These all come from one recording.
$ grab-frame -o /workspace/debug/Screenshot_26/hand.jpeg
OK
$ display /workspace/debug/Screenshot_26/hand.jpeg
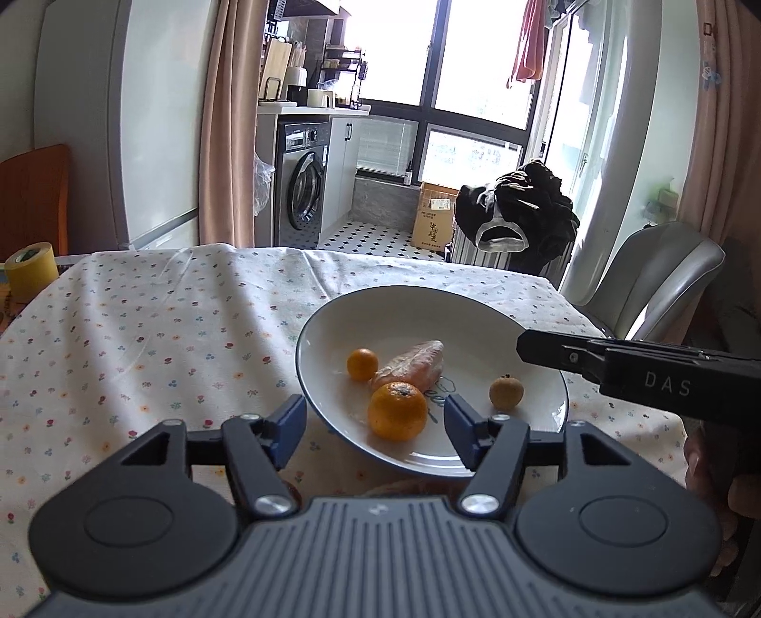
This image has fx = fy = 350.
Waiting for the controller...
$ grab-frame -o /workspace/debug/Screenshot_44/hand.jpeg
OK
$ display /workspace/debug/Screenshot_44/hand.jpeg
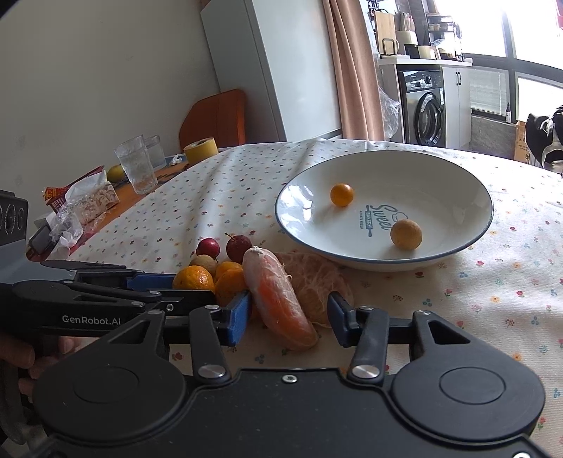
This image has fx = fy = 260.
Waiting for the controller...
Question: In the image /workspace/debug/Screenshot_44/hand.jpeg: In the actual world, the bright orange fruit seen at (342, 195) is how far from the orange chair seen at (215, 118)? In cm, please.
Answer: approx. 111 cm

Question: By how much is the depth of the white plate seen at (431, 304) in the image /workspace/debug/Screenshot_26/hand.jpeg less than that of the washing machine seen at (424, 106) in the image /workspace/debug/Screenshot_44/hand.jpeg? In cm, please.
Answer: 112 cm

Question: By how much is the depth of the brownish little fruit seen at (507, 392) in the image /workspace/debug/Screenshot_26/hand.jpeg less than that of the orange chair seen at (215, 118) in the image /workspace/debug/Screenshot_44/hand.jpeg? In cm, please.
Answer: 91 cm

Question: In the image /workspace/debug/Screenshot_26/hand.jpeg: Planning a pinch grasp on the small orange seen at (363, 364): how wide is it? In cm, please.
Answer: approx. 2 cm

